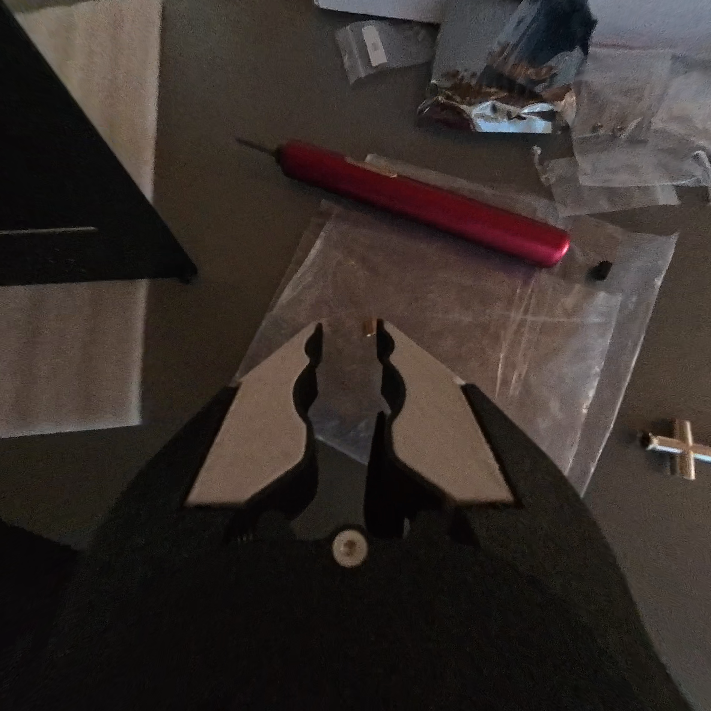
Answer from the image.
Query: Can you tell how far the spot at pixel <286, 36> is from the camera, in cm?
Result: 20.9cm
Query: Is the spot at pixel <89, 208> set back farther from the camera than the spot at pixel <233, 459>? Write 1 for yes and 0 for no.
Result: 1
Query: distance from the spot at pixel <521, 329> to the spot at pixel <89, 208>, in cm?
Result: 21.6cm
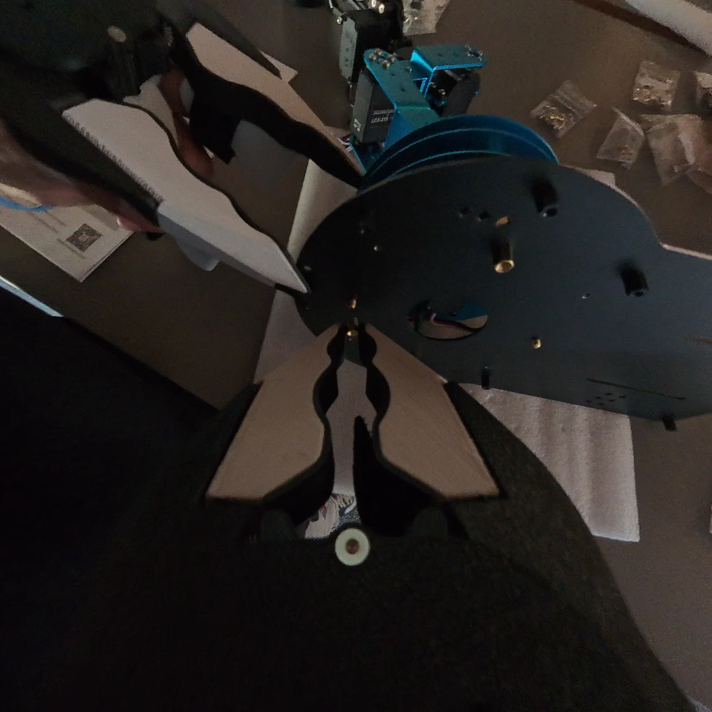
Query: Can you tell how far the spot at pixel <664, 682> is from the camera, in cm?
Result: 4.1cm
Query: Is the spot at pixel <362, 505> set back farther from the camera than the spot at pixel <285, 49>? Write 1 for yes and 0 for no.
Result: 0
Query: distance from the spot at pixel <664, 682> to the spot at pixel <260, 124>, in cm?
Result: 21.8cm
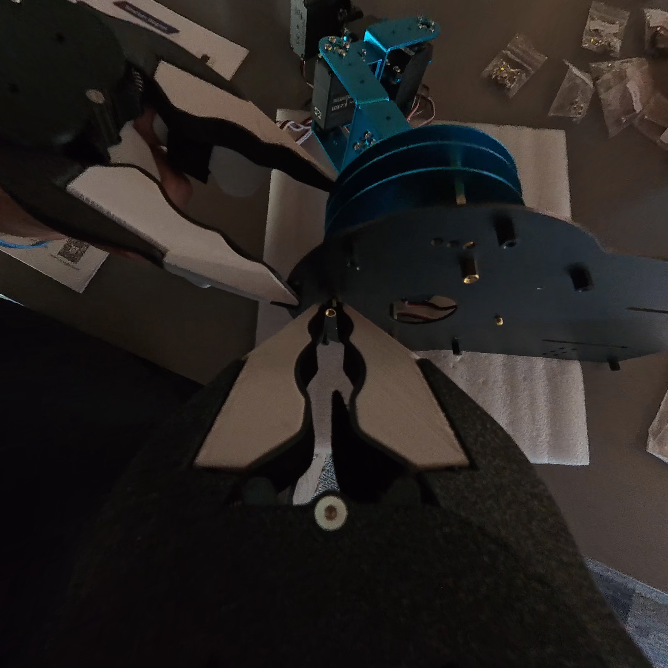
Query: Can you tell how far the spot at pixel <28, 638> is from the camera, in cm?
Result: 9.5cm
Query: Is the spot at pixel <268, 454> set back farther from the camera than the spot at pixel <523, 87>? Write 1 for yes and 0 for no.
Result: 0
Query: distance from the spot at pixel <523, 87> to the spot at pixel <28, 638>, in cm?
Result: 49.7cm
